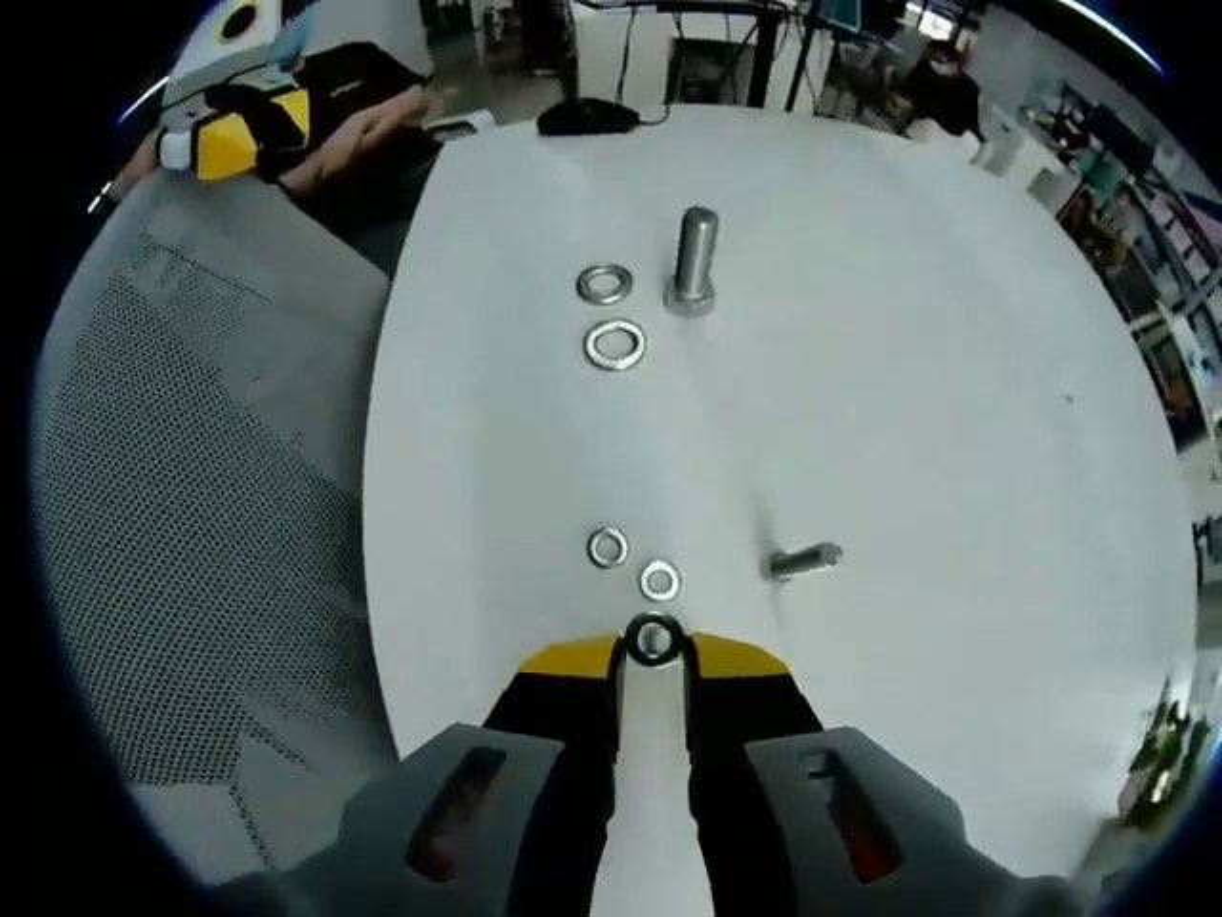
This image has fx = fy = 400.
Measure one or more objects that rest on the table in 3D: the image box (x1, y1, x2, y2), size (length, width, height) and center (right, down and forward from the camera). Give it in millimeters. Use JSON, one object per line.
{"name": "silver metal bolt", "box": [768, 543, 842, 581], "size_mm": [12, 7, 63], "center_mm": [77, 44, 151]}
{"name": "silver metal bolt", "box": [664, 206, 720, 317], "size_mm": [29, 20, 69], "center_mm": [45, -107, 205]}

